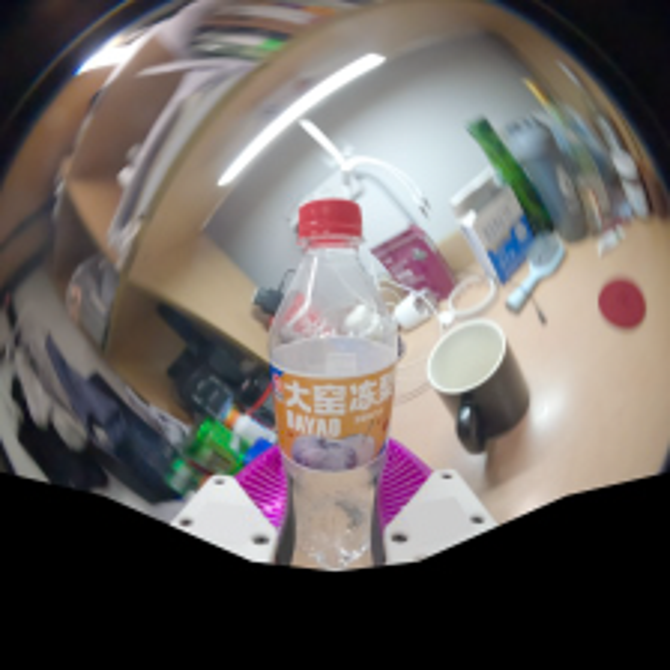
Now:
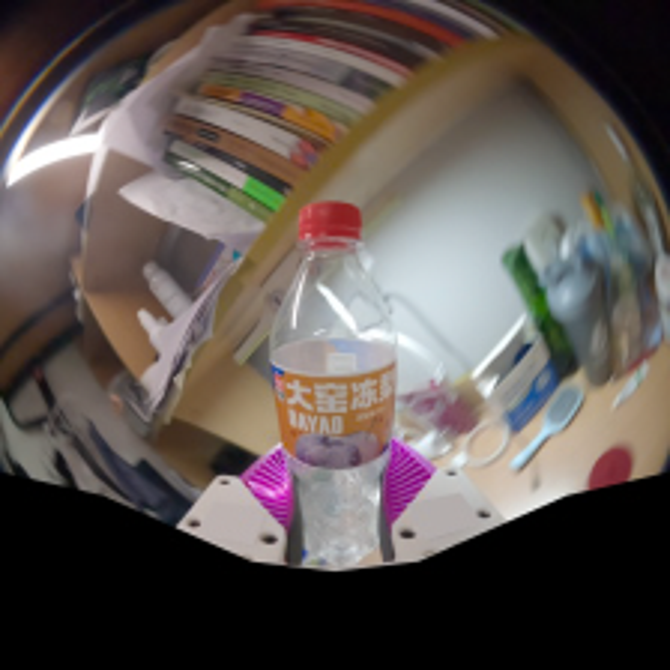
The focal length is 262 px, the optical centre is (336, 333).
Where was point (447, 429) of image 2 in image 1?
[427, 290]
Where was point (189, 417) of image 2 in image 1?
[152, 281]
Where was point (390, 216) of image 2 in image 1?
[366, 109]
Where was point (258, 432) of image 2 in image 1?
[220, 305]
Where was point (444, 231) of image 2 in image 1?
[414, 125]
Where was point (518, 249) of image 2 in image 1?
[482, 122]
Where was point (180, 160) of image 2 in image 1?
[205, 43]
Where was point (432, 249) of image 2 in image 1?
[403, 137]
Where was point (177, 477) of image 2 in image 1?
[129, 396]
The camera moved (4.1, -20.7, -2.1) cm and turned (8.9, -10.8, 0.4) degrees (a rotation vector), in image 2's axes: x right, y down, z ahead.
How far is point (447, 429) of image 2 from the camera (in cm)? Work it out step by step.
Same point in image 1: (427, 290)
Lens distortion: too large to triangulate
Estimated depth ≈ 47.1 cm
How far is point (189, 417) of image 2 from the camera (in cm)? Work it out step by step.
Same point in image 1: (152, 281)
Lens distortion: too large to triangulate
Estimated depth ≈ 47.0 cm
